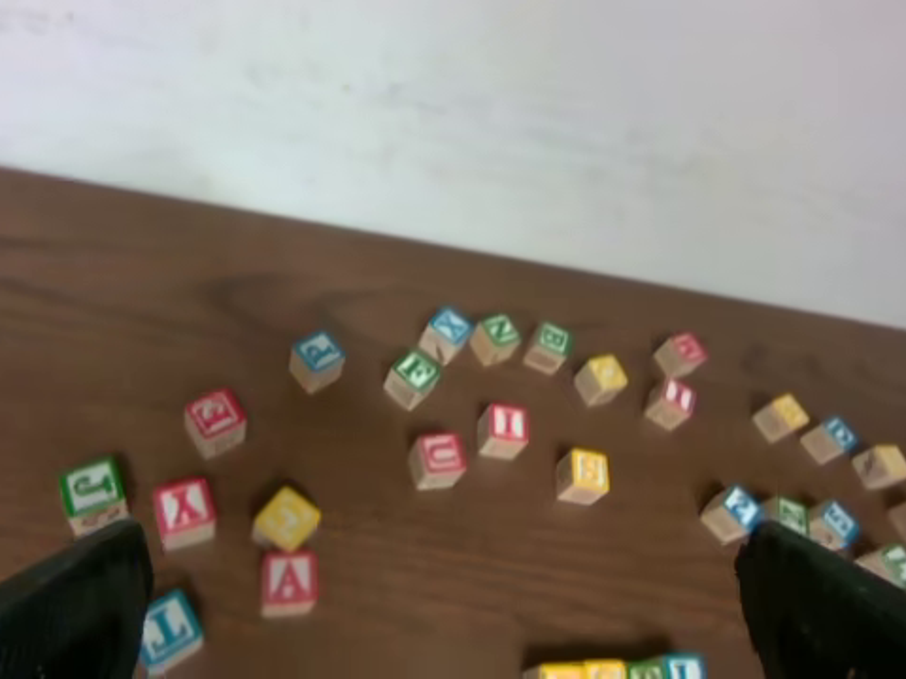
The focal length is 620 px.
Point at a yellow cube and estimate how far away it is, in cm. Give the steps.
Position in the image: (287, 519)
Edges: (265, 542), (307, 501)
Apparent span = √((307 - 265)² + (542 - 501)²) = 59 px
Physical span ≈ 3.4 cm
Depth = focal length · physical span / apparent span = 620 · 3.4 / 59 = 35.7 cm
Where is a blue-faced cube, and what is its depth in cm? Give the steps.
Position in the image: (731, 515)
Edges: (713, 533), (750, 496)
Apparent span = √((750 - 713)² + (533 - 496)²) = 52 px
Physical span ≈ 4.3 cm
Depth = focal length · physical span / apparent span = 620 · 4.3 / 52 = 51.3 cm
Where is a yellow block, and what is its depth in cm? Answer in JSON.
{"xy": [606, 366], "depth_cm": 53.5}
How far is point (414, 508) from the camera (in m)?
0.44
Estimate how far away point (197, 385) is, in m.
0.45
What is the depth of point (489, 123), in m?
0.50
